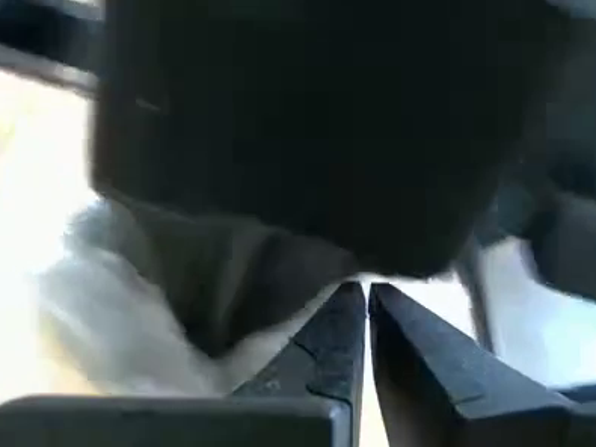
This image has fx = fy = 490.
### Depth to the spot at pixel x=11, y=12, please. Use a full sentence.
The camera sees the spot at pixel x=11, y=12 at a depth of 4 inches.

### Depth to the spot at pixel x=5, y=40, please. Use a full sentence.
The camera sees the spot at pixel x=5, y=40 at a depth of 4 inches.

### Depth to the spot at pixel x=438, y=403, please. Use a full sentence.
The camera sees the spot at pixel x=438, y=403 at a depth of 2 inches.

### Depth to the spot at pixel x=402, y=357, please. Use a full sentence.
The camera sees the spot at pixel x=402, y=357 at a depth of 3 inches.

### Depth to the spot at pixel x=6, y=159, please. Use a full sentence.
The camera sees the spot at pixel x=6, y=159 at a depth of 10 inches.

### Taking 5 inches as the threshold, is the spot at pixel x=457, y=177 beyond it from the camera? Return a boolean.
false

